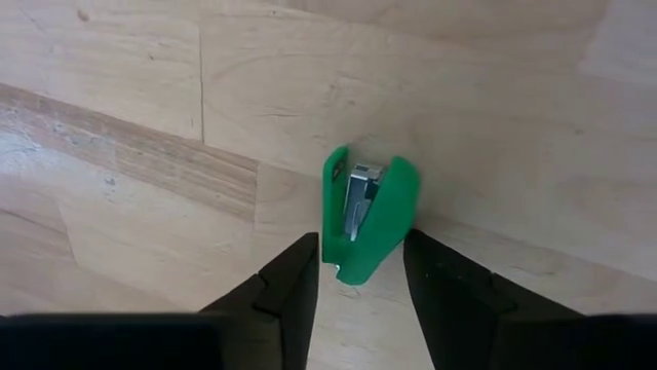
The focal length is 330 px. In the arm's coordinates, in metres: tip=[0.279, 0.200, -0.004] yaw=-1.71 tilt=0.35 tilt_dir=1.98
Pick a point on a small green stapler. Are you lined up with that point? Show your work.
Small green stapler: at (366, 215)
Going straight down, the gripper lands at: (361, 244)
Error right in the image: about 0.003 m
Error up in the image: about 0.018 m
Image right, in the arm's axes = (cos(yaw), sin(yaw)) = (cos(-1.71), sin(-1.71)) = (-0.139, -0.990)
Image up, in the arm's axes = (-sin(yaw), cos(yaw)) = (0.990, -0.139)
Move = error right * image right + error up * image up = 0.003 * (-0.139, -0.990) + 0.018 * (0.990, -0.139) = (0.017, -0.005) m
Target = tip + move = (0.279, 0.200) + (0.017, -0.005) = (0.296, 0.195) m
Distance to move = sqrt(0.017^2 + (-0.005)^2) = 0.018 m
Lined up (within 0.02 m)? 0.018 < 0.02, so yes
